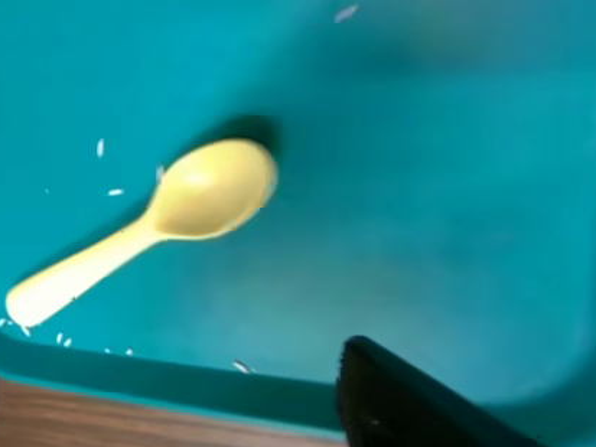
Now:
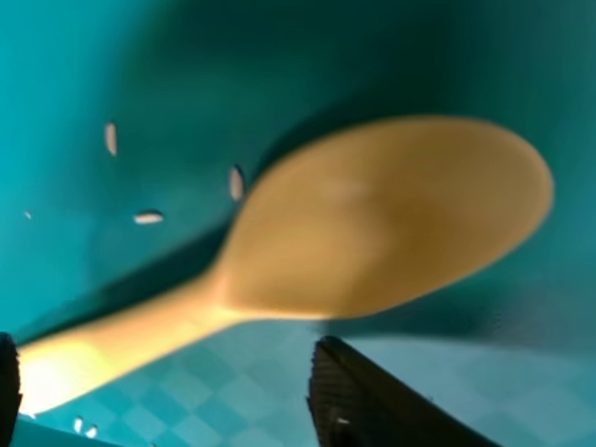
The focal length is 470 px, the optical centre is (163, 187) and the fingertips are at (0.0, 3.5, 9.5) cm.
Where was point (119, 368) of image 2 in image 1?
[90, 281]
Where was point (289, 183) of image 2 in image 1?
[182, 169]
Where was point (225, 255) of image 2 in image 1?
[149, 203]
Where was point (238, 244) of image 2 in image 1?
[155, 196]
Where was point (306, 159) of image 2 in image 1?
[190, 157]
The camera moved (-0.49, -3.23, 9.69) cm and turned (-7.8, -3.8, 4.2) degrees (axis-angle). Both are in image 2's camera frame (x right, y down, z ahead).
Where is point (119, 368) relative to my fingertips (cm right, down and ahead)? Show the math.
Same point in image 1: (90, 281)
Lens distortion: small
Corrected for the turn = (90, 281) rotated by (7.8, 3.8, -4.2) degrees = (127, 219)
Disparity in y = 219 − 368 = -149 px
Pixels from centre = 219 − 187 = 32 px
Depth = (focal length × move down − pixels from centre × move ahead) / disparity = (470 × (-3.23) − 32 × 9.69) / (-149) = (-1518.1 − 310.08) / (-149) = -1828.18 / (-149) = 12.3 cm
Right of the camera = (x − centre x) × depth / focal length = (119 − 163) × 12.3 / 470 = -1.2 cm
Down from the camera = (y − centre y) × depth / focal length = (368 − 187) × 12.3 / 470 = 4.7 cm
From the fingertips = (right, down, depth) − fingertips = (-1.2, 4.7, 12.3) − (0.0, 3.5, 9.5) = (-1.2, 1.2, 2.8) cm
Between the fingers? no
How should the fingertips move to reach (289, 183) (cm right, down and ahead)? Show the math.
Same point in image 1: (182, 169)
Lens distortion: small
Corrected for the turn = (182, 169) rotated by (7.8, 3.8, -4.2) degrees = (210, 101)
Disparity in y = 101 − 183 = -82 px
Pixels from centre = 101 − 187 = -86 px
Depth = (focal length × move down − pixels from centre × move ahead) / disparity = (470 × (-3.23) − (-86) × 9.69) / (-82) = (-1518.1 − (-833.34)) / (-82) = -684.76 / (-82) = 8.4 cm
Right of the camera = (x − centre x) × depth / focal length = (289 − 163) × 8.4 / 470 = 2.3 cm
Down from the camera = (y − centre y) × depth / focal length = (183 − 187) × 8.4 / 470 = -0.1 cm
From the fingertips = (right, down, depth) − fingertips = (2.3, -0.1, 8.4) − (0.0, 3.5, 9.5) = (2.3, -3.6, -1.1) cm
Between the fingers? no
